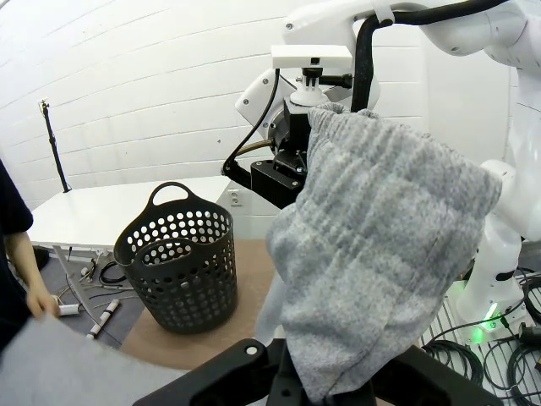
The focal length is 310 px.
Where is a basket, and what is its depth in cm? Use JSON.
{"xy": [177, 266], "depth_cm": 46.1}
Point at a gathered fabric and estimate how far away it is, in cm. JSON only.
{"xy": [372, 244], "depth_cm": 7.7}
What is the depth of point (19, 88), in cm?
175.3
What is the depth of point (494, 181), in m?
0.06
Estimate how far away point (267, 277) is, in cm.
71.5
